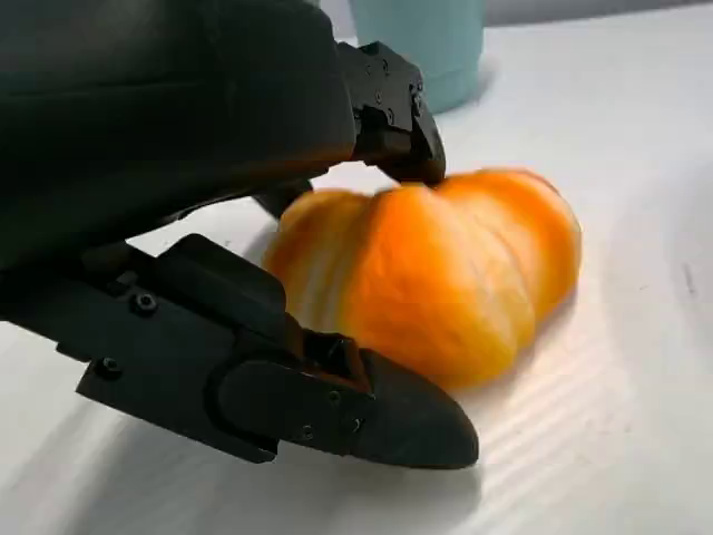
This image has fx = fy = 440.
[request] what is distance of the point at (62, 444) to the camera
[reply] 0.151 m.
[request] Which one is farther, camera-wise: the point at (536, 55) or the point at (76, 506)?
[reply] The point at (536, 55).
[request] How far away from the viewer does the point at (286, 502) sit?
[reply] 0.119 m.
